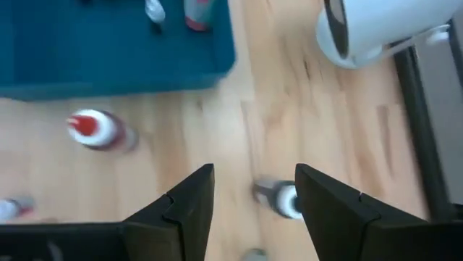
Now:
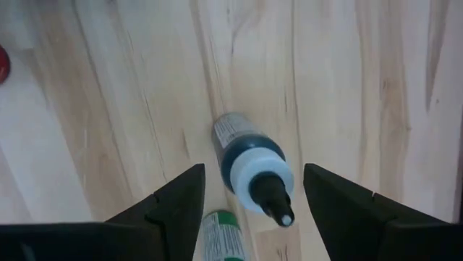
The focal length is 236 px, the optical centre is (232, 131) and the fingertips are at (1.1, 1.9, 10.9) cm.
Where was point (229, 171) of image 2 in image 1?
[276, 200]
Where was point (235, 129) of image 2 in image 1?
[274, 179]
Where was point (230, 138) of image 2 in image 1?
[272, 185]
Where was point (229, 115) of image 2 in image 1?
[266, 175]
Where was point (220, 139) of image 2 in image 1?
[264, 186]
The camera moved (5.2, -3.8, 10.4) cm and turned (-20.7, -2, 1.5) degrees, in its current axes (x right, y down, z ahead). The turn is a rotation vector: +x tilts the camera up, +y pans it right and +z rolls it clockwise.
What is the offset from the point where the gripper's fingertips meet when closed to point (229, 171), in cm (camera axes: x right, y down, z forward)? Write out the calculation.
Same point in image 1: (276, 200)
Lens distortion: small
Without the rotation = (276, 200) rotated by (20.7, 2, -1.5) degrees = (284, 112)
Parallax in y = 112 - 171 = -59 px
Pixels from centre = 112 - 131 = -19 px
Depth = (focal length · move down - pixels from centre · move ahead) / parallax = (236 · (-3.8) - (-19) · 10.4) / (-59) = (-896.8 - (-197.6)) / (-59) = -699.2 / (-59) = 11.9 cm
Right of the camera = (x - centre x) · depth / focal length = (229 - 232) · 11.9 / 236 = -0.2 cm
Down from the camera = (y - centre y) · depth / focal length = (171 - 131) · 11.9 / 236 = 2.0 cm
From the fingertips = (right, down, depth) - fingertips = (-0.2, 2.0, 11.9) - (1.1, 1.9, 10.9) = (-1.3, 0.1, 1.0) cm
Would closing now pinch that exact spot? maybe
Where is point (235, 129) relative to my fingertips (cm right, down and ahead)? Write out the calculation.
Same point in image 1: (274, 179)
Lens distortion: small
Without the rotation = (274, 179) rotated by (20.7, 2, -1.5) degrees = (282, 92)
Parallax in x = 282 - 235 = 47 px
Pixels from centre = 282 - 232 = 50 px
Depth = (focal length · move right - pixels from centre · move ahead) / parallax = (236 · 5.2 - 50 · 10.4) / 47 = (1227.2 - 520) / 47 = 707.2 / 47 = 15.0 cm
Right of the camera = (x - centre x) · depth / focal length = (235 - 232) · 15.0 / 236 = 0.2 cm
Down from the camera = (y - centre y) · depth / focal length = (129 - 131) · 15.0 / 236 = -0.1 cm
From the fingertips = (right, down, depth) - fingertips = (0.2, -0.1, 15.0) - (1.1, 1.9, 10.9) = (-0.9, -2.0, 4.1) cm
Would closing now pinch that exact spot? no
